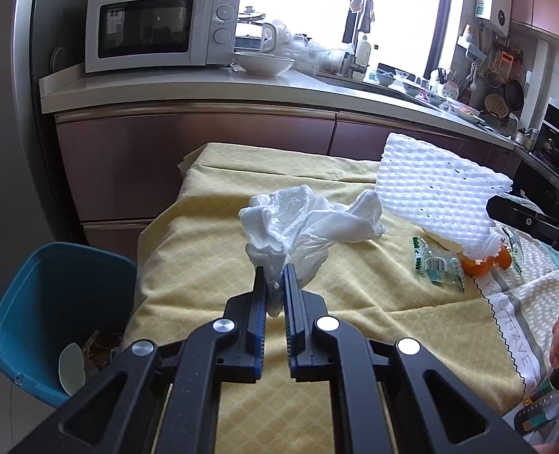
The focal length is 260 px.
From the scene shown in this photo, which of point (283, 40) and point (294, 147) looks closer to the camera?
point (294, 147)

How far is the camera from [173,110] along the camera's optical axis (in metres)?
0.51

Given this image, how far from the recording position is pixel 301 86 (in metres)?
0.58

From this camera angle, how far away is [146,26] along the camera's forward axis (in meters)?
0.49

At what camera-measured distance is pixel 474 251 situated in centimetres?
26.2

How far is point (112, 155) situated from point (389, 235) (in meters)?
0.61

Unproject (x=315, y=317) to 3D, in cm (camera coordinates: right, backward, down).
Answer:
(1.3, -9.1, 3.3)

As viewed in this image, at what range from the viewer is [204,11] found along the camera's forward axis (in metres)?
0.50

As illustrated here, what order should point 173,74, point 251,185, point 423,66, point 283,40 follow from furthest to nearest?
point 423,66, point 283,40, point 173,74, point 251,185

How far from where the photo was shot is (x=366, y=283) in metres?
0.25

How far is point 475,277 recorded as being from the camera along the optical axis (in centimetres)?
27.8

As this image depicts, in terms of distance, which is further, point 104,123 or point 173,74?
point 173,74

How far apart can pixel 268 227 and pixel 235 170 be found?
0.25 meters

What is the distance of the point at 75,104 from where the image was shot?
1.336 ft

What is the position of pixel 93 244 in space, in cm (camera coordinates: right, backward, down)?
(-56.1, -65.6, 6.3)

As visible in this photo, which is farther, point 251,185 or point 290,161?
point 290,161

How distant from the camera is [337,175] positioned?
0.42 m

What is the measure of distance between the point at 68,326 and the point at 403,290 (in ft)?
1.52

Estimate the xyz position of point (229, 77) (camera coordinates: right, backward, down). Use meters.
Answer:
(-0.122, -0.567, -0.367)

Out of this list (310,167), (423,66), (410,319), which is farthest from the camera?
(423,66)

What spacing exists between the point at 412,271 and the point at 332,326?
23.3cm

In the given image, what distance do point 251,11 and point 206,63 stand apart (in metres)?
0.42

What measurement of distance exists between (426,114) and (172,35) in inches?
32.67
